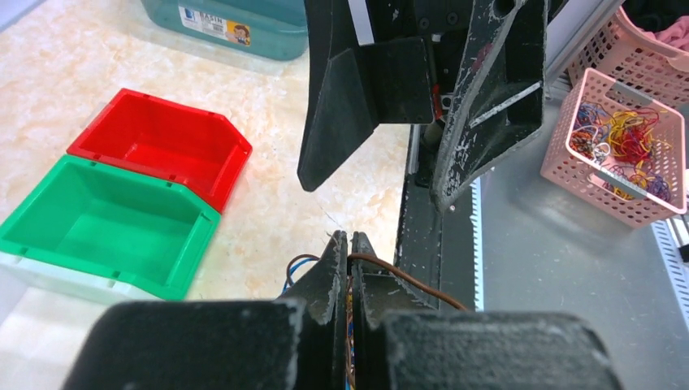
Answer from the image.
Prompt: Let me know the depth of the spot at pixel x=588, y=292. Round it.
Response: Roughly 54 centimeters.

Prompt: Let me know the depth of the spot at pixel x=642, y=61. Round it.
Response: Roughly 70 centimeters.

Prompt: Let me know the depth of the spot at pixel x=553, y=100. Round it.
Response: Roughly 80 centimeters.

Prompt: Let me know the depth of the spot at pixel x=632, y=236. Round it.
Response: Roughly 62 centimeters.

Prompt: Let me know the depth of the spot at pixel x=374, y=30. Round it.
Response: Roughly 21 centimeters.

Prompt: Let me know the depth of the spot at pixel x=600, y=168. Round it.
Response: Roughly 57 centimeters.

